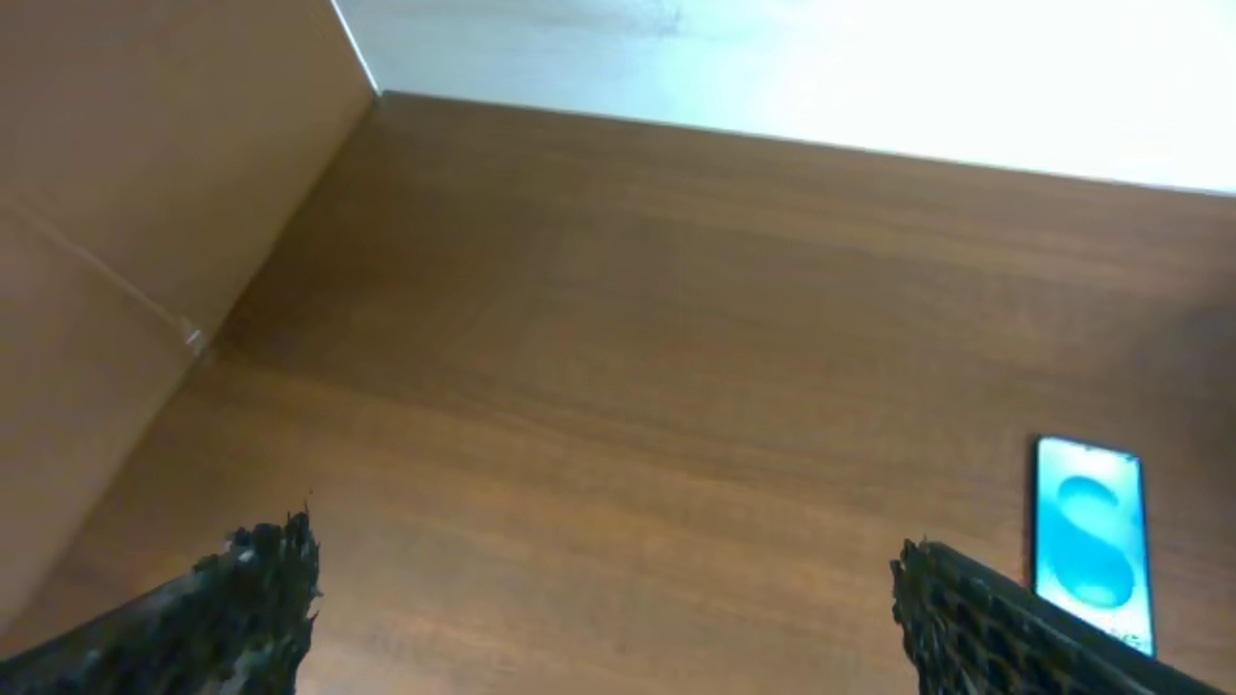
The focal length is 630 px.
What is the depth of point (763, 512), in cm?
51.4
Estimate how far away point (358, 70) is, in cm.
80.2
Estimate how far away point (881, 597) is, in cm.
47.4
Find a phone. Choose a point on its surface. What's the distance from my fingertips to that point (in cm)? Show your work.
Where the fingertips would meet: at (613, 571), depth ≈ 9.5 cm
Phone: at (1092, 553), depth ≈ 47.3 cm
Ahead = object depth − fingertip depth = 47.3 − 9.5 = 37.8 cm
Right of the fingertips ≈ 36.2 cm
Down from the fingertips ≈ 12.2 cm
Straight-line distance = √(ahead² + right² + down²) = √(37.8² + 36.2² + 12.2²) = 53.7 cm
